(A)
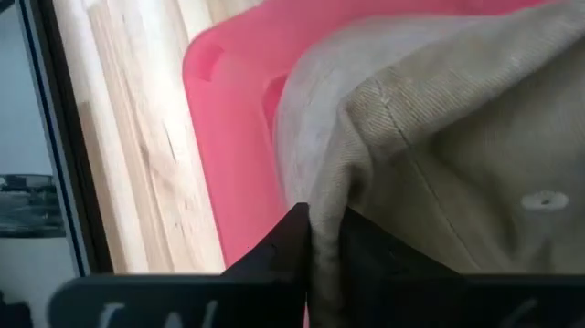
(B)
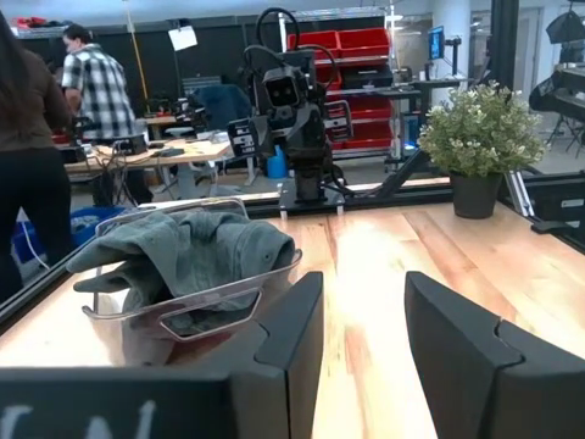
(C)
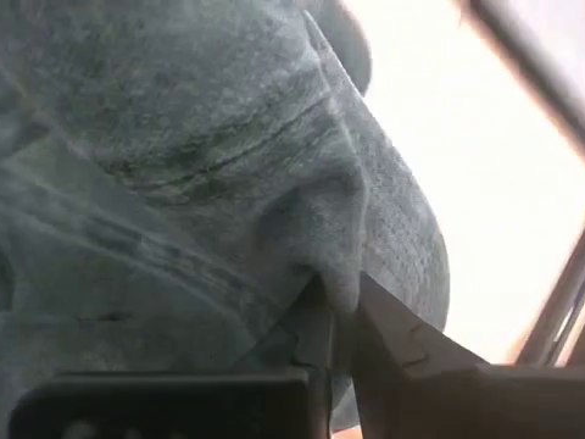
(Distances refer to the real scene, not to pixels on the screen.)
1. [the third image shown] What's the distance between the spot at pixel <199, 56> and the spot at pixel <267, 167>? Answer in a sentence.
The distance separating the spot at pixel <199, 56> and the spot at pixel <267, 167> is roughly 30mm.
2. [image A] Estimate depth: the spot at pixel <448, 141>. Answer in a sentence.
From the lens, the spot at pixel <448, 141> is about 134mm away.
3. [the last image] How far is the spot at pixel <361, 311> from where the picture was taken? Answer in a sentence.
The spot at pixel <361, 311> is at a depth of 83mm.
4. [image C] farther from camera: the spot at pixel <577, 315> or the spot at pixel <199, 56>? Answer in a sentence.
From the camera's viewpoint, the farther of the spot at pixel <577, 315> and the spot at pixel <199, 56> is the spot at pixel <577, 315>.
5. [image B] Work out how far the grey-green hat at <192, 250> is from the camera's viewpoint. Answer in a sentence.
Along the camera's viewing axis, the grey-green hat at <192, 250> is 381mm out.
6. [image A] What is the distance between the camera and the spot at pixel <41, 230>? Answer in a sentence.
By my estimate, the spot at pixel <41, 230> is 1036mm from the camera.
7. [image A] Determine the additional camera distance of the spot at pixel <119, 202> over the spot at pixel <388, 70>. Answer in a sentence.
Relative to the camera, the spot at pixel <119, 202> is deeper than the spot at pixel <388, 70> by 172mm.
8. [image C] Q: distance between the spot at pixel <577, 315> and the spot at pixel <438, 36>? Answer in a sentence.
The 3D distance between the spot at pixel <577, 315> and the spot at pixel <438, 36> comes to 313mm.
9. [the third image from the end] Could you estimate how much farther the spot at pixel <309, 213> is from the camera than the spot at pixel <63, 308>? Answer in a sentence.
Relative to the camera, the spot at pixel <309, 213> is deeper than the spot at pixel <63, 308> by 54mm.
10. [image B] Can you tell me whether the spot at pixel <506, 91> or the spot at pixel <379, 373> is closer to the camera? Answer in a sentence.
For the spot at pixel <506, 91> versus the spot at pixel <379, 373>, closer to the camera is the spot at pixel <379, 373>.
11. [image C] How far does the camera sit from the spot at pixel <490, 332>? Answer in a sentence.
Relative to the camera, the spot at pixel <490, 332> sits at a depth of 360mm.
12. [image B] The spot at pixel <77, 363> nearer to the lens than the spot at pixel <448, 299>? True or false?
False
